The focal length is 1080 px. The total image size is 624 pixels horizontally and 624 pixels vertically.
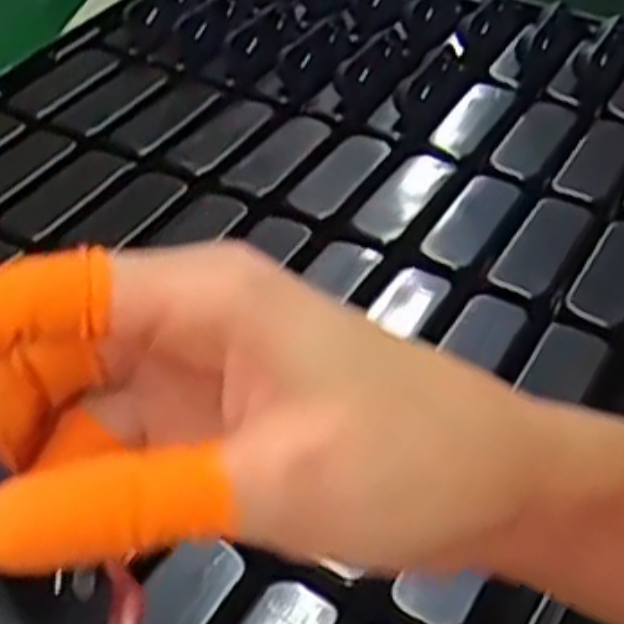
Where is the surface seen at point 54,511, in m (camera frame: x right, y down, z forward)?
(-0.047, 0.036, 0.200)

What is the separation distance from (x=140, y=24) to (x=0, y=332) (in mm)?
376

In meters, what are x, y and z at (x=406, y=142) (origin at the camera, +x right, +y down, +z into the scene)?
(0.043, -0.077, 0.488)

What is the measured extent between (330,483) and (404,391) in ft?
0.08

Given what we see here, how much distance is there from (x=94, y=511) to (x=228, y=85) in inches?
14.10

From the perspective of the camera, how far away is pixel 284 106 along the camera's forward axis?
0.52 metres

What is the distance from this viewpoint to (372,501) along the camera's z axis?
0.686ft

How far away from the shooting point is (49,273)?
20.7 centimetres

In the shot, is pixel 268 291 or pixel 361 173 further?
pixel 361 173

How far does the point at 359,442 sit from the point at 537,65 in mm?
363

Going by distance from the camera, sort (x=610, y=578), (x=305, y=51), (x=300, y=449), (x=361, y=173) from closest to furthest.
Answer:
(x=300, y=449)
(x=610, y=578)
(x=361, y=173)
(x=305, y=51)

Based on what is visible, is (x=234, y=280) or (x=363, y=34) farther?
(x=363, y=34)

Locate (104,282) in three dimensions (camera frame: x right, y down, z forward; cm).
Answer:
(-4.0, -0.6, 20.9)

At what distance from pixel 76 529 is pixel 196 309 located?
0.05 m

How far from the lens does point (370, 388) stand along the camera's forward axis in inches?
8.42

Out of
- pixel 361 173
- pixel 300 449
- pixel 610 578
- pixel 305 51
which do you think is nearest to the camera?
pixel 300 449

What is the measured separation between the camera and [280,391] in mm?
213

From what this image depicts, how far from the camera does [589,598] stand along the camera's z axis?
0.27 metres

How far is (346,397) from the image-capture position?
0.693 feet

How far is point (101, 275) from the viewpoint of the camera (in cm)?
20.9

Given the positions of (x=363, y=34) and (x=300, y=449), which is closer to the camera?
(x=300, y=449)

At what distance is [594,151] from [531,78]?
0.156 feet

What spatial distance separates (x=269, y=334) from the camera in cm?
21.5
